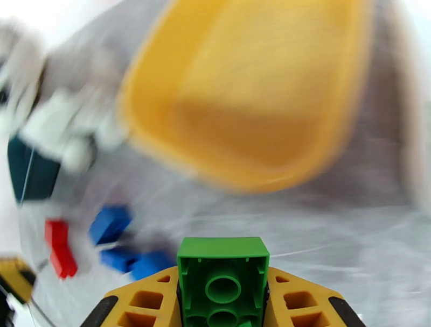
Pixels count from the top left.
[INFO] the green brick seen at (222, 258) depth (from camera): 7.6 cm
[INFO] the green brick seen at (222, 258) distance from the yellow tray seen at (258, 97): 14.6 cm
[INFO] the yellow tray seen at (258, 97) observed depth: 18.6 cm
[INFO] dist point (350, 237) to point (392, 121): 10.1 cm
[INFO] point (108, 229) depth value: 20.2 cm
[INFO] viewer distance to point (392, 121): 14.3 cm
